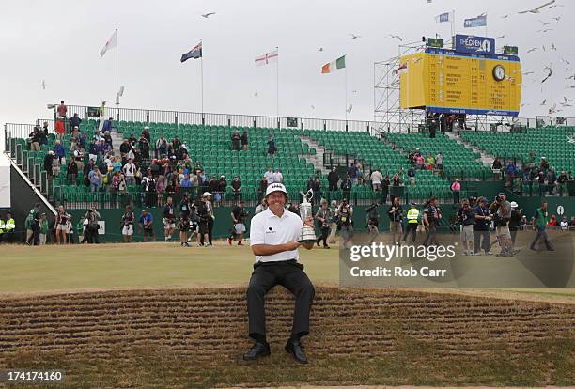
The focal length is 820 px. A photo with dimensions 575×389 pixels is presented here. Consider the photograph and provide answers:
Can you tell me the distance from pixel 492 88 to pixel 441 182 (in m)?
12.4

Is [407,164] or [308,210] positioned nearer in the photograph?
[308,210]

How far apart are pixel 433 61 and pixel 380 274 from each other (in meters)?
38.1

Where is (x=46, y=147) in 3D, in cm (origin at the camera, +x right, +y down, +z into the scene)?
(-1002, -193, 3428)

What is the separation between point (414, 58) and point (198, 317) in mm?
39772

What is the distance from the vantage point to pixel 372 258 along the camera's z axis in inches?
504

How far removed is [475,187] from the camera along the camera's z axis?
41.8 metres

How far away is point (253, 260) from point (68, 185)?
15.3 meters

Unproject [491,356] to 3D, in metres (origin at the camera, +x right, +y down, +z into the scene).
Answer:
(2.89, 2.29, 11.66)

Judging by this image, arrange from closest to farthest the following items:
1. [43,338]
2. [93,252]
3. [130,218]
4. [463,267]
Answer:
1. [43,338]
2. [463,267]
3. [93,252]
4. [130,218]

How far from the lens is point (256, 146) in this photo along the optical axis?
41.6m

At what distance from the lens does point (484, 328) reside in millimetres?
12062

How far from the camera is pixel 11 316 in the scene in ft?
38.4

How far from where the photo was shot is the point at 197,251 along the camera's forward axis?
2286 cm

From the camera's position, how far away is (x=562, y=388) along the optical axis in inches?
431

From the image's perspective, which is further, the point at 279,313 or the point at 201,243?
the point at 201,243

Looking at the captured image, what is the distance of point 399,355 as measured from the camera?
37.9 ft

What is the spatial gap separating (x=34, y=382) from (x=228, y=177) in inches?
1046

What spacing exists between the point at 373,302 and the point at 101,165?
22.0 meters

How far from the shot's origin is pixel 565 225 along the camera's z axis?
3666cm

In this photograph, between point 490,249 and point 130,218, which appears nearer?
point 490,249

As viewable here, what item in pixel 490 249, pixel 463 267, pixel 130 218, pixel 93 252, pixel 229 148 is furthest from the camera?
pixel 229 148

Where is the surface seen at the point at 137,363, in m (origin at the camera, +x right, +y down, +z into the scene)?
(-2.04, 2.29, 11.21)
